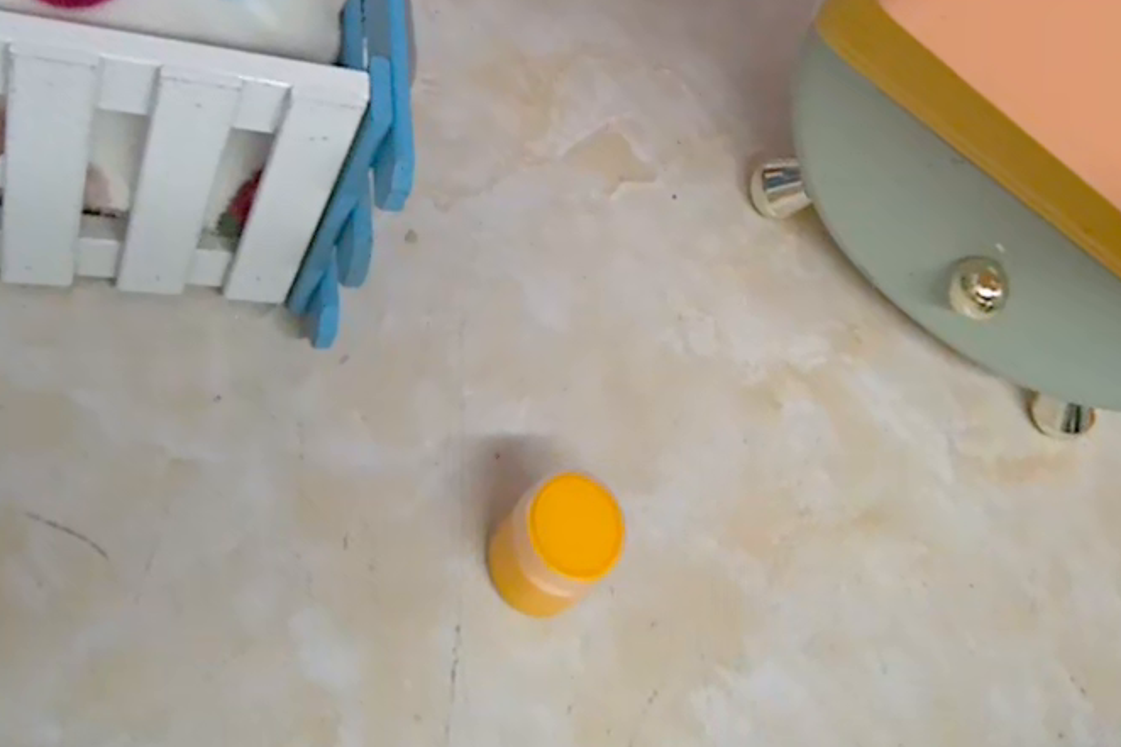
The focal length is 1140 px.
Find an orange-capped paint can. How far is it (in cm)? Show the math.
Pixel: (561, 536)
Edge pixels: (503, 598), (608, 492)
Apparent span = √((608 - 503)² + (598 - 492)²) = 149 px
Actual span ≈ 4.4 cm
Depth = focal length · actual span / apparent span = 1140 · 4.4 / 149 = 33.7 cm
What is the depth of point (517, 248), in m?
0.43
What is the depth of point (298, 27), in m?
0.34
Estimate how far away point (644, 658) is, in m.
0.37
